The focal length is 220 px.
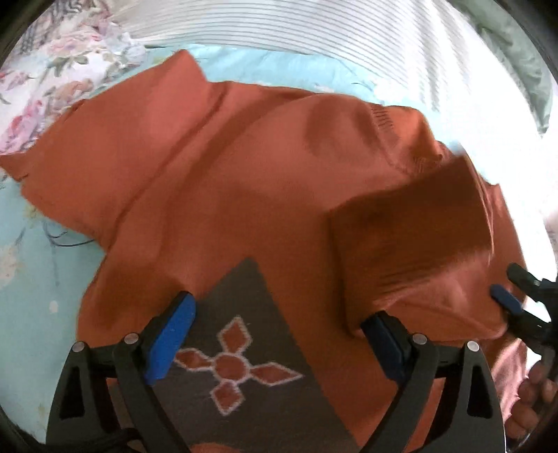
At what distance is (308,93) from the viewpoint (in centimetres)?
18.7

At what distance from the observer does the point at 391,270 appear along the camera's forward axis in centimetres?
9.5

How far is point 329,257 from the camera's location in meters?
0.132

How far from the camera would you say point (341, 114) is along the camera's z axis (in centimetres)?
16.7

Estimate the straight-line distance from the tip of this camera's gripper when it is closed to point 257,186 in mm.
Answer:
69

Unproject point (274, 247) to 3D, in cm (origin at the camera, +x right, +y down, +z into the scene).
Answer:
(0.0, 0.8, 13.1)

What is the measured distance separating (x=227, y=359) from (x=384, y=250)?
102mm

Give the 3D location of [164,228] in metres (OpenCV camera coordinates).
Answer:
(-0.070, -0.004, 0.122)

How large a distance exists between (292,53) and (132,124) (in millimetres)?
278

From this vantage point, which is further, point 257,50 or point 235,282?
point 257,50

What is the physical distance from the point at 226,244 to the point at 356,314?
0.085 meters

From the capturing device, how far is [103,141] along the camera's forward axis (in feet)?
0.348

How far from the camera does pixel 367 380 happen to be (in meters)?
0.098

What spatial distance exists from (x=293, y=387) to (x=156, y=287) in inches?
3.81

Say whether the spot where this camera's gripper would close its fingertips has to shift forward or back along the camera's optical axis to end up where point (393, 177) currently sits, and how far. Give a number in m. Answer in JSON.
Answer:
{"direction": "forward", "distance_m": 0.034}

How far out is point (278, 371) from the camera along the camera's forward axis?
101mm

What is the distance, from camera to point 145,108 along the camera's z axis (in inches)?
4.62

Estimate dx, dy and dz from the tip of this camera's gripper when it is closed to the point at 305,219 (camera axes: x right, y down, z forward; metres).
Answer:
(0.020, -0.045, 0.009)

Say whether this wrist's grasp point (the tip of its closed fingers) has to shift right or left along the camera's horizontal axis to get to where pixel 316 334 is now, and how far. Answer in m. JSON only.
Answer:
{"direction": "right", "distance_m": 0.024}

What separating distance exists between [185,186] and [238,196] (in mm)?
38

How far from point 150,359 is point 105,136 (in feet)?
0.480

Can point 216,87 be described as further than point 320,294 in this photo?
Yes

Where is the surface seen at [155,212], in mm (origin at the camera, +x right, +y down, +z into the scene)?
(-77, -15, 124)

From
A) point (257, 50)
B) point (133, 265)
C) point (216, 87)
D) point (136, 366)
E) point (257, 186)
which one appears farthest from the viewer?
point (257, 50)

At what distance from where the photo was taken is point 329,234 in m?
0.138

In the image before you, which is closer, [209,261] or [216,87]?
[209,261]

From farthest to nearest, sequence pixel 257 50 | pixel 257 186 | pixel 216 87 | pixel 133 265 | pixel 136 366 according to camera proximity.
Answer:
pixel 257 50
pixel 216 87
pixel 257 186
pixel 133 265
pixel 136 366
